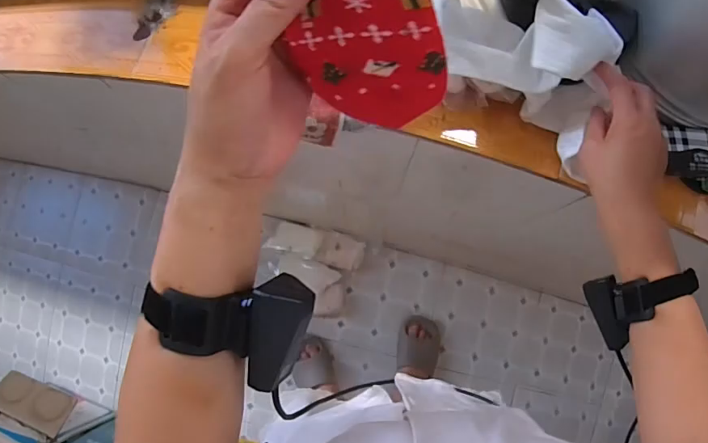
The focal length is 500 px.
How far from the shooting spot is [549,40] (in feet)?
1.297

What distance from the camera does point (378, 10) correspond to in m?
0.214

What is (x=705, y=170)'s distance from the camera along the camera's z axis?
0.479 metres

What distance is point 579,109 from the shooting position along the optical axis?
48.8 centimetres

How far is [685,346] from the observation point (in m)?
0.326

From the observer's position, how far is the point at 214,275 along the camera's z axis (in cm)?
27.8

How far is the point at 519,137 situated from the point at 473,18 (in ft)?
0.474

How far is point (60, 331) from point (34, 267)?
0.238 metres

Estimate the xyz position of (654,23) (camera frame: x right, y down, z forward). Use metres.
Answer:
(0.293, -0.223, 0.417)

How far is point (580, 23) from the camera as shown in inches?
15.17

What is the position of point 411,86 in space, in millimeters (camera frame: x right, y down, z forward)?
(27, -69, 245)

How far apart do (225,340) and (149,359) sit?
0.050 m

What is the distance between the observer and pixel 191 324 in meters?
0.267

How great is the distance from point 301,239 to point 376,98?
3.624 ft

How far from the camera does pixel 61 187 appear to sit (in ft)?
4.926

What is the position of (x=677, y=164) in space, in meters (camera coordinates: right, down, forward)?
(0.369, -0.085, 0.490)
